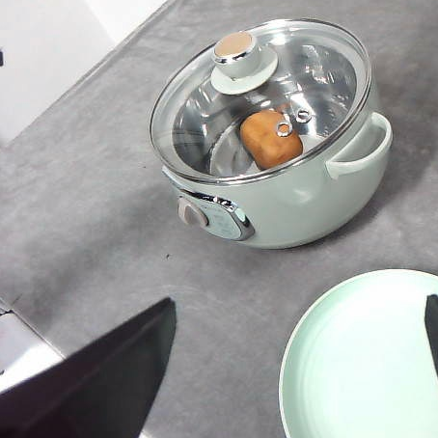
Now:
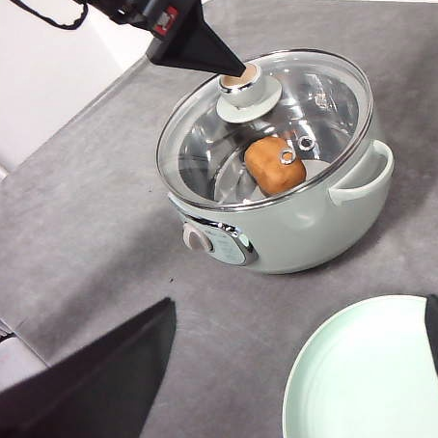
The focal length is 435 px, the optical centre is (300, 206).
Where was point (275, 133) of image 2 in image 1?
[271, 107]
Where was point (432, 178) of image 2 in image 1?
[431, 153]
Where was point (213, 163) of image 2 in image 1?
[209, 137]
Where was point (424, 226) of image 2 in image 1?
[421, 201]
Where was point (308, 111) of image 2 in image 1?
[304, 84]
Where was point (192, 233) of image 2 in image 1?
[187, 208]
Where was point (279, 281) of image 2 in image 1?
[275, 256]
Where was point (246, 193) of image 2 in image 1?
[242, 167]
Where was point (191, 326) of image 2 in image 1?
[188, 301]
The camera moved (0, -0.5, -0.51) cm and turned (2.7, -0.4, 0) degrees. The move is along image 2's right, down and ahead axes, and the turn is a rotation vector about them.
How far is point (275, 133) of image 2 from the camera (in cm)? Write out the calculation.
Match in image 1: (271, 107)
Lens distortion: small
Without the rotation = (271, 107) rotated by (-2.7, 0.4, 0) degrees = (274, 128)
Parallax in y = 128 − 133 = -5 px, too small to triangulate
Depth by eye ≈ 54.0 cm
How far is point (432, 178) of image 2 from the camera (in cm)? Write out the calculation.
Match in image 1: (431, 153)
Lens distortion: small
Without the rotation = (431, 153) rotated by (-2.7, 0.4, 0) degrees = (434, 174)
Parallax in y = 174 − 178 = -4 px, too small to triangulate
Depth by eye ≈ 52.4 cm
